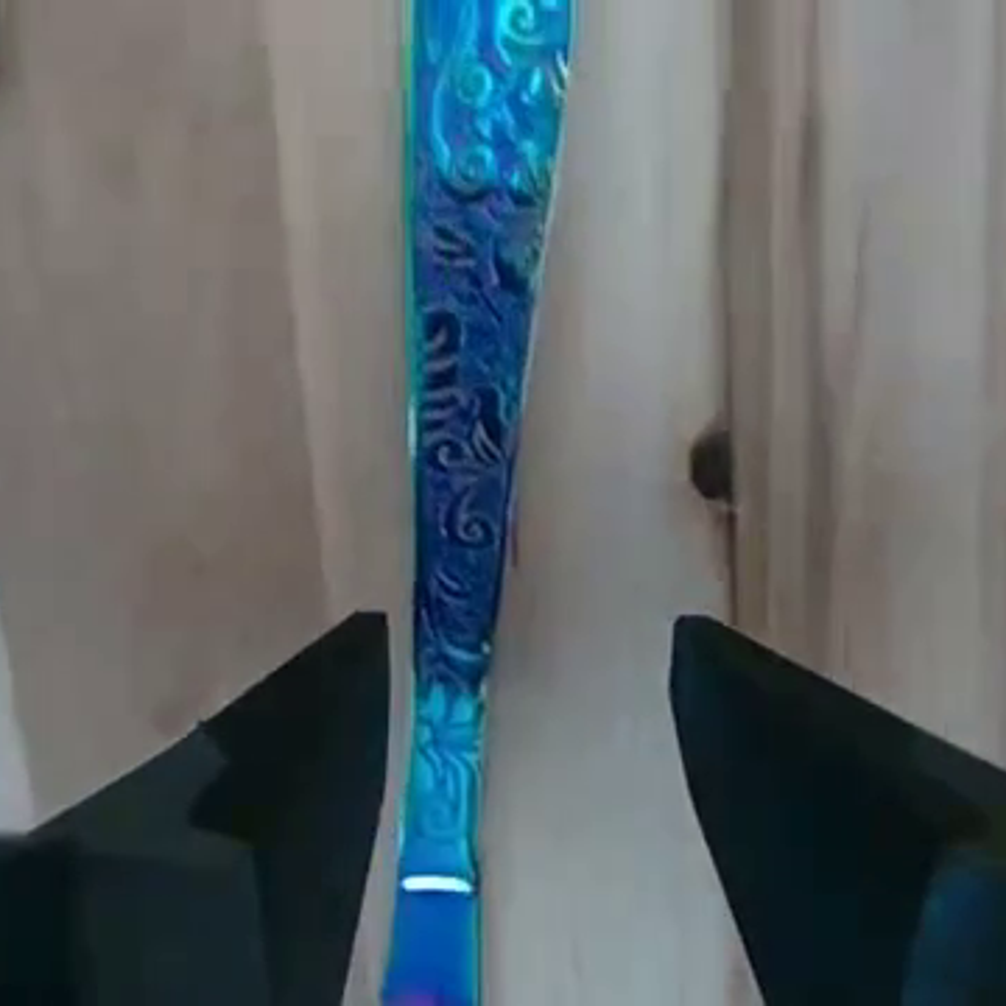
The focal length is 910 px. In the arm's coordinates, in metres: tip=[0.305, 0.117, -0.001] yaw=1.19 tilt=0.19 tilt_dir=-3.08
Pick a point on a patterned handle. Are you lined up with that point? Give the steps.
Patterned handle: pixel (490, 43)
Where the gripper would land: (539, 635)
Gap right in the image ≈ -0.007 m
Gap up in the image ≈ 0.069 m
Image right, in the arm's axes = (cos(yaw), sin(yaw)) = (cos(1.19), sin(1.19)) = (0.372, 0.928)
Image up, in the arm's axes = (-sin(yaw), cos(yaw)) = (-0.928, 0.372)
Move = gap right × image right + gap up × image up = -0.007 × (0.372, 0.928) + 0.069 × (-0.928, 0.372) = (-0.067, 0.019) m
New position = tip + move = (0.305, 0.117) + (-0.067, 0.019) = (0.238, 0.136) m
Length of the move = √((-0.067)² + 0.019²) = 0.070 m
Lined up (within 0.02 m)? 0.070 ≥ 0.02, so no
